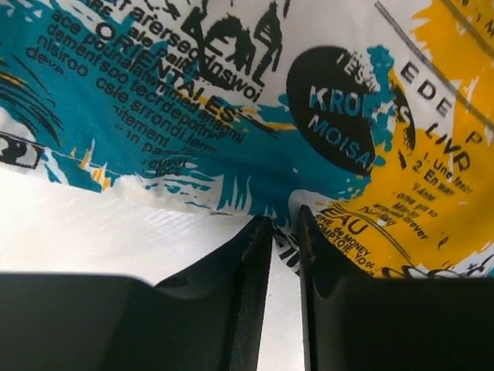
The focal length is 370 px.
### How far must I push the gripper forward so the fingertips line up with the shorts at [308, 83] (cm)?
2.1

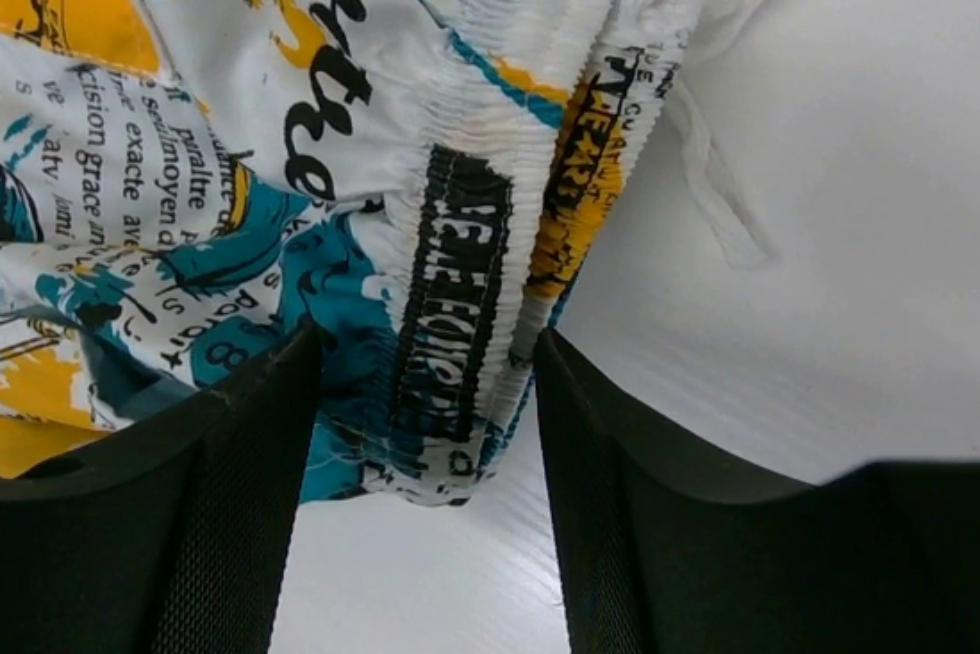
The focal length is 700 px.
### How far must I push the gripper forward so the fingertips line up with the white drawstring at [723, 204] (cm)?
4.3

